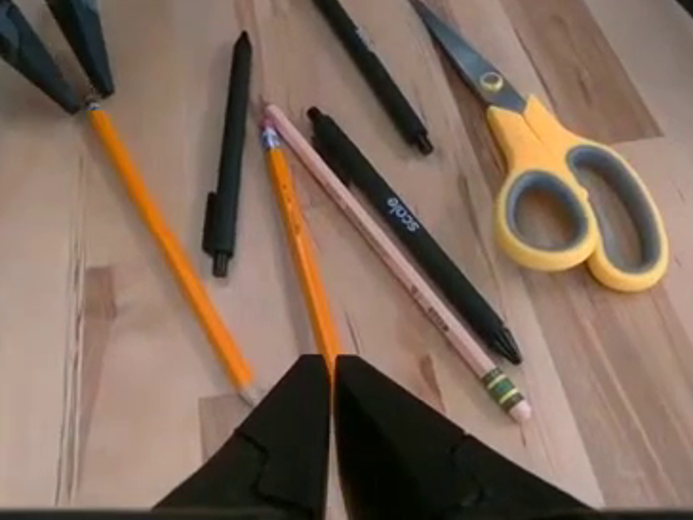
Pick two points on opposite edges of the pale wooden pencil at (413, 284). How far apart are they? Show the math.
True span ≈ 16.9 cm
Opposite edges: (266, 112), (527, 418)
Span in pixels = √((527 - 266)² + (418 - 112)²) = 402 px
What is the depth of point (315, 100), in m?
0.293
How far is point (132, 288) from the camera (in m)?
0.245
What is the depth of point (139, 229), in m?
0.260
